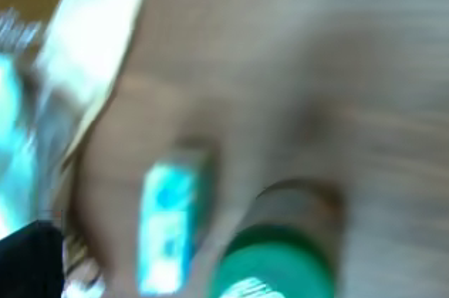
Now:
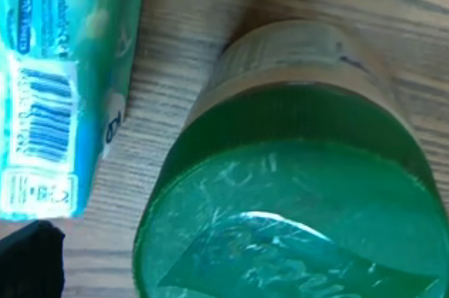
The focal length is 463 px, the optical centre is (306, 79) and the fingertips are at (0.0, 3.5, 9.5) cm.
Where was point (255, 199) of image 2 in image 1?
[252, 271]
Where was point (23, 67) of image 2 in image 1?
[162, 218]
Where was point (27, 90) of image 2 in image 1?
[162, 228]
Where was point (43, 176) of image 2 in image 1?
[164, 273]
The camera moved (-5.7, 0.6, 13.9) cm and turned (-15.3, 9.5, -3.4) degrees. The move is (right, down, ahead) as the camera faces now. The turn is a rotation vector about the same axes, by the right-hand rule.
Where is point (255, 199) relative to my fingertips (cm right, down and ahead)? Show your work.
Match in image 1: (252, 271)
Lens distortion: small
Corrected for the turn = (252, 271) rotated by (15.3, -9.5, 3.4) degrees = (171, 136)
Shift in x = 171 − 255 = -84 px
Pixels from centre = 171 − 306 = -135 px
Depth = (focal length × move right − pixels from centre × move ahead) ÷ shift = (463 × (-5.7) − (-135) × 13.9) ÷ (-84) = (-2639.1 − (-1876.5)) ÷ (-84) = -762.6 ÷ (-84) = 9.1 cm
Right of the camera = (x − centre x) × depth ÷ focal length = (255 − 306) × 9.1 ÷ 463 = -1.0 cm
Down from the camera = (y − centre y) × depth ÷ focal length = (199 − 79) × 9.1 ÷ 463 = 2.4 cm
Offset = (right, down, depth) − fingertips = (-1.0, 2.4, 9.1) − (0.0, 3.5, 9.5) = (-1.0, -1.1, -0.4) cm
Would closing now pinch that exact spot? maybe
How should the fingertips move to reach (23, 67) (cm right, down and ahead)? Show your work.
Match in image 1: (162, 218)
Lens distortion: small
Corrected for the turn = (162, 218) rotated by (15.3, -9.5, 3.4) degrees = (76, 84)
Shift in x = 76 − 23 = 53 px
Pixels from centre = 76 − 306 = -230 px
Depth = (focal length × move right − pixels from centre × move ahead) ÷ shift = (463 × (-5.7) − (-230) × 13.9) ÷ 53 = (-2639.1 − (-3197)) ÷ 53 = 557.9 ÷ 53 = 10.5 cm
Right of the camera = (x − centre x) × depth ÷ focal length = (23 − 306) × 10.5 ÷ 463 = -6.4 cm
Down from the camera = (y − centre y) × depth ÷ focal length = (67 − 79) × 10.5 ÷ 463 = -0.3 cm
Offset = (right, down, depth) − fingertips = (-6.4, -0.3, 10.5) − (0.0, 3.5, 9.5) = (-6.4, -3.8, 1.0) cm
Would closing now pinch that exact spot? no
